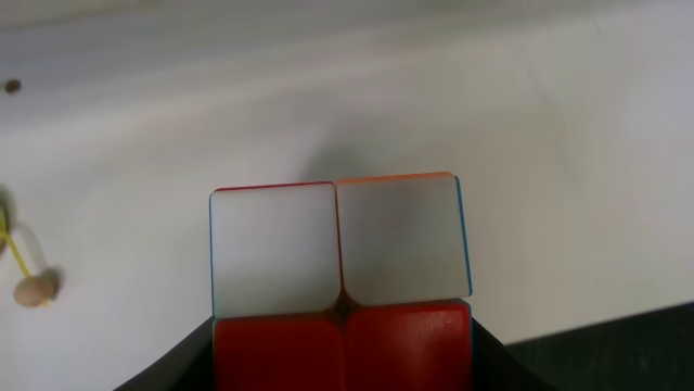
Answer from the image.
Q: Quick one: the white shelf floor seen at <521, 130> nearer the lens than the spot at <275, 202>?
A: Nope
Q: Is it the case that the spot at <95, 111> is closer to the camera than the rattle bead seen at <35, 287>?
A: Nope
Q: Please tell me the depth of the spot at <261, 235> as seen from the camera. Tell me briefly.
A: Around 3.3 inches.
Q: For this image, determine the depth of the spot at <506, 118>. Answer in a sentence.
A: The spot at <506, 118> sits about 6.9 inches away.
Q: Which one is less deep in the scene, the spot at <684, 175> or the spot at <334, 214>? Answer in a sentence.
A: The nearer one is the spot at <334, 214>.
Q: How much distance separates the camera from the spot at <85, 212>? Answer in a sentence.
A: I'd estimate 6.4 inches.
